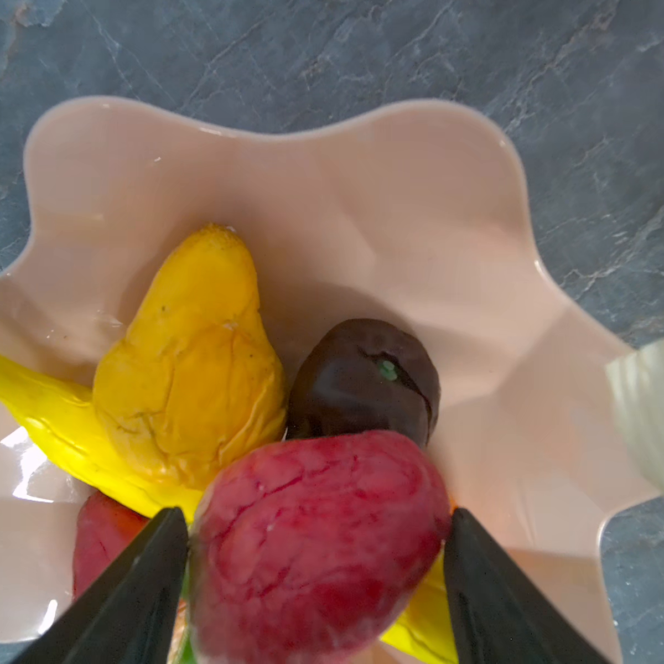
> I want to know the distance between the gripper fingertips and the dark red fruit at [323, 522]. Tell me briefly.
I estimate 1.4 centimetres.
